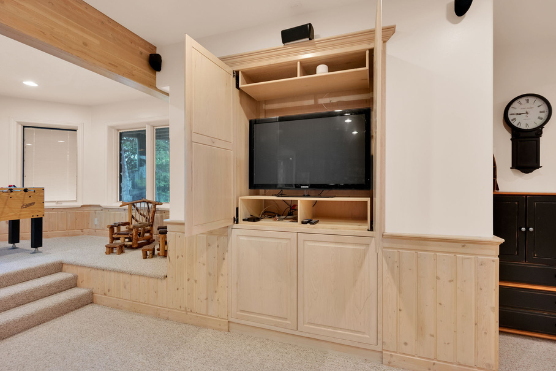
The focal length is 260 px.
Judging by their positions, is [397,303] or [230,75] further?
[230,75]

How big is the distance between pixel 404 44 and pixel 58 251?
15.1 ft

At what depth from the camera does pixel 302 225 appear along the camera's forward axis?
205 centimetres

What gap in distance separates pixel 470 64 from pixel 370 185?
3.38 feet

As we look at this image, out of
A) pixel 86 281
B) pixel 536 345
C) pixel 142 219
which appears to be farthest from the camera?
pixel 142 219

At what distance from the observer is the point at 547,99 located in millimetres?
2393

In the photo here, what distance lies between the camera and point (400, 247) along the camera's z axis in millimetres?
1800

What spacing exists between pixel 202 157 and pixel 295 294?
4.09 feet

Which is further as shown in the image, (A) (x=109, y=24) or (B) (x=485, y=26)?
(A) (x=109, y=24)

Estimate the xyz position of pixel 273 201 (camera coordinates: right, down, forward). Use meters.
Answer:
(-0.04, 0.16, 2.64)

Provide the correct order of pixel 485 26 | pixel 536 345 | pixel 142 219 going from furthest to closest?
pixel 142 219 → pixel 536 345 → pixel 485 26

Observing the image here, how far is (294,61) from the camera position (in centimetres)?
211

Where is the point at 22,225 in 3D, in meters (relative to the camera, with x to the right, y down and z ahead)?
(-4.05, 0.64, 4.41)

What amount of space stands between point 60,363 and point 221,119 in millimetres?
2079

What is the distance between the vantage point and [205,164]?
1932mm

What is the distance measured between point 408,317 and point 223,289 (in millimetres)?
1458

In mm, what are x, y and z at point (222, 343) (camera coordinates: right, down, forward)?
(-436, 1260, 2152)

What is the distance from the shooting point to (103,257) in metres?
3.34

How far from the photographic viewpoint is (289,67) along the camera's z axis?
7.31 feet

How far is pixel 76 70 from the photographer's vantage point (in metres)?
3.37

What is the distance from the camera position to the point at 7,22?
167cm

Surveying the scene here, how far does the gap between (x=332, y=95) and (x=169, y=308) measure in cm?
248
